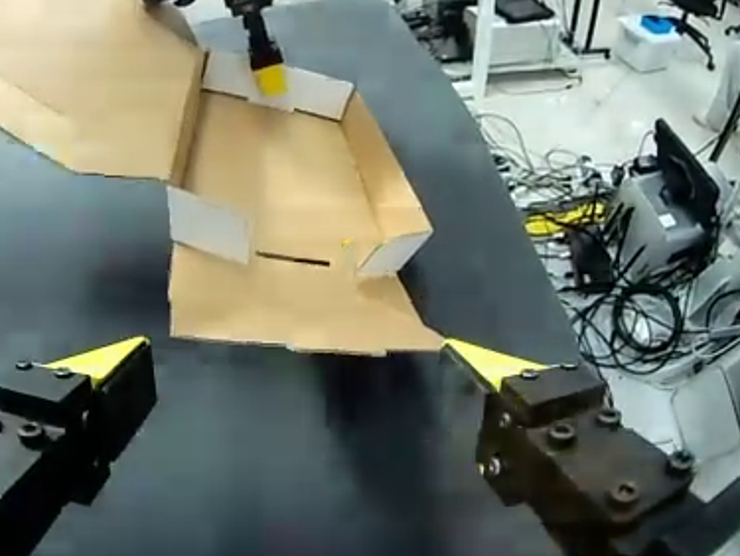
What's the distance to the box near (285, 198) from the camera position? 27.1 cm.
Can you tell how far the point at (48, 68) is from the camera? 14.0 cm.
What is the distance between the box near (285, 198) and the point at (521, 6), measured point to point? 185.1 cm.
Report the depth value at the point at (460, 233). 32.8 cm.
Which object, the point at (521, 6) or the point at (395, 34), has more distance to the camera? The point at (521, 6).
